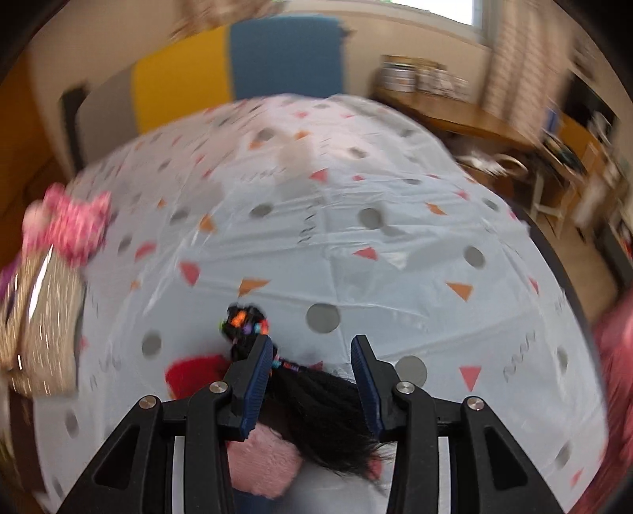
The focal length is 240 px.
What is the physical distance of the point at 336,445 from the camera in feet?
0.445

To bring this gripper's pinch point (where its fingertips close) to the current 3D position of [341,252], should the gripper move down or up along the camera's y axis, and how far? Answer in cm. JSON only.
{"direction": "up", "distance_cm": 6.2}

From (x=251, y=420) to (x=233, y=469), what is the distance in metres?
0.085

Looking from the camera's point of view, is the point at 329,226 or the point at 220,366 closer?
the point at 220,366

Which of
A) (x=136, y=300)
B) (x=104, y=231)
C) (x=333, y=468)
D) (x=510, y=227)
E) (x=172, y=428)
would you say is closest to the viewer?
(x=172, y=428)

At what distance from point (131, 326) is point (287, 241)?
0.207 m

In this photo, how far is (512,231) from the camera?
26.7cm

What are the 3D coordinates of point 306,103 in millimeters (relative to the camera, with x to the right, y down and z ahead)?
(-10, -406, 467)

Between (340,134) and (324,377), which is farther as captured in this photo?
(340,134)

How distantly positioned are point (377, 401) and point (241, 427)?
45 mm

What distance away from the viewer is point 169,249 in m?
0.276

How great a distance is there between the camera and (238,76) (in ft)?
1.837

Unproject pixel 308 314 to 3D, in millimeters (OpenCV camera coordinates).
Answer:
(-2, 35, 221)

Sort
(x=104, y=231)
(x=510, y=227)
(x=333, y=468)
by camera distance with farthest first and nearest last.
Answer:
(x=104, y=231) → (x=510, y=227) → (x=333, y=468)

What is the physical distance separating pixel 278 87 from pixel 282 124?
1.339ft

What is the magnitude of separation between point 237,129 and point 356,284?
0.395 m

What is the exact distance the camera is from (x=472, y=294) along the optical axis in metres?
0.221

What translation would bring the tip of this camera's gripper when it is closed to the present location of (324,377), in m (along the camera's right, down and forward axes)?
(0.009, 0.038, 0.039)

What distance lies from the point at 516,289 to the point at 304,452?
28.7 cm

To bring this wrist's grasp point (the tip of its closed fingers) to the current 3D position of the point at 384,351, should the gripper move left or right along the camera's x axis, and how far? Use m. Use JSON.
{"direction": "right", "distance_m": 0.062}

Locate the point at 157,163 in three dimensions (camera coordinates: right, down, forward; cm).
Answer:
(-37.4, -27.6, 45.7)

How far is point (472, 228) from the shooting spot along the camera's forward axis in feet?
0.888

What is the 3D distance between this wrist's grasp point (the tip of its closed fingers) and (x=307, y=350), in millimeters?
77

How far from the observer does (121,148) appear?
19.89 inches

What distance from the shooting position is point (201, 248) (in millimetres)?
275

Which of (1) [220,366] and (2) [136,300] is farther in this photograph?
(2) [136,300]

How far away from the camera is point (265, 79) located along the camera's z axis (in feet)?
1.905
